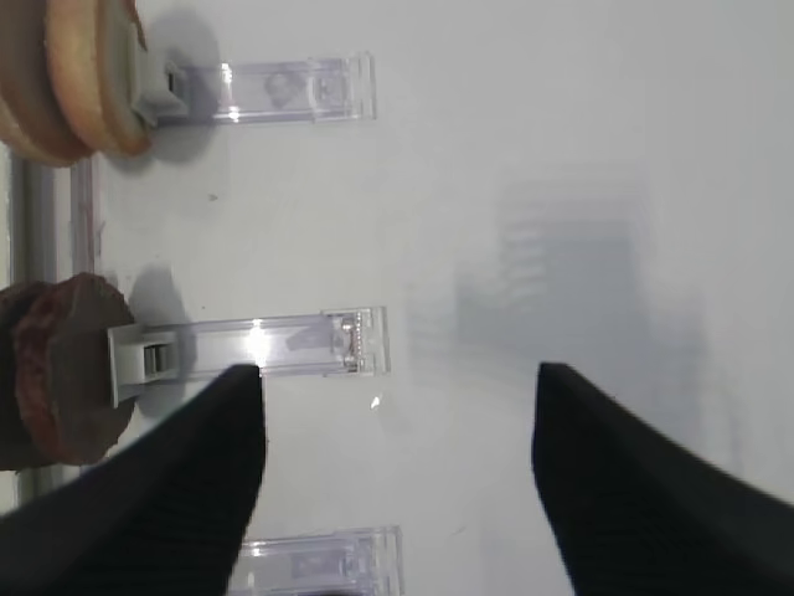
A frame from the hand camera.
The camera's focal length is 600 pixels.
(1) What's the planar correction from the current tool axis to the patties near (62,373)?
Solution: left 14.8 centimetres / down 6.9 centimetres
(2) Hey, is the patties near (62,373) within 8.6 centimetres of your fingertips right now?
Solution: no
